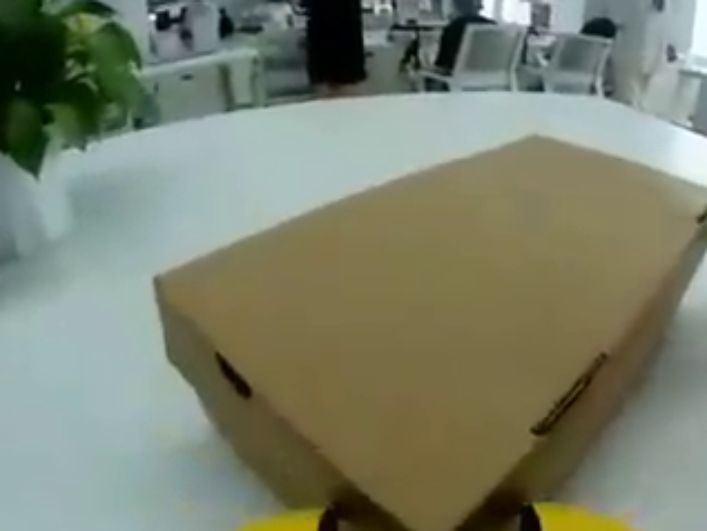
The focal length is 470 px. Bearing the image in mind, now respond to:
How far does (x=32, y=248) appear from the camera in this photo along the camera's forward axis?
0.46 meters

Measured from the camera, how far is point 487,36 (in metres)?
2.37

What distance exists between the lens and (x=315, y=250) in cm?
18.2

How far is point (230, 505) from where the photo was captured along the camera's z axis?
0.19 meters

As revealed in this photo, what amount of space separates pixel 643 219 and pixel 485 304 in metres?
0.11

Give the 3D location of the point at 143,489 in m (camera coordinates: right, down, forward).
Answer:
(-0.108, 0.105, 0.197)

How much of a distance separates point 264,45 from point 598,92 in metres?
2.33

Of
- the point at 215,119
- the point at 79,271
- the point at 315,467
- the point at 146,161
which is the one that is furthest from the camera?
the point at 215,119

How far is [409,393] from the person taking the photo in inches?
4.56

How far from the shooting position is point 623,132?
72.2 cm

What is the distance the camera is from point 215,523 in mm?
181

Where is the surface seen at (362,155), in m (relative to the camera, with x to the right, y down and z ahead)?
(0.009, -0.146, 0.615)

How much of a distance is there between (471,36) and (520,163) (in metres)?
2.47

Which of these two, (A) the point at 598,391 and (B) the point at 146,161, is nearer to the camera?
(A) the point at 598,391

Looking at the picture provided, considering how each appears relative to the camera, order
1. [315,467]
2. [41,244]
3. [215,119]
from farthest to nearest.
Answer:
1. [215,119]
2. [41,244]
3. [315,467]

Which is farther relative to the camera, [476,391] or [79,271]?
[79,271]

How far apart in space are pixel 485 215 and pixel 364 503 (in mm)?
139

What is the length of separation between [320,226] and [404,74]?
3.11 m

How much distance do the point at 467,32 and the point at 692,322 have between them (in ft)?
8.04

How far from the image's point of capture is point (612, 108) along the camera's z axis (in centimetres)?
93.2

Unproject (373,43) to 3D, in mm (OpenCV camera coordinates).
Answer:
(87, -1480, 2906)

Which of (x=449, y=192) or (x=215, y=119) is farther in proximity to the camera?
(x=215, y=119)

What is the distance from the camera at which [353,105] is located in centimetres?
91.0
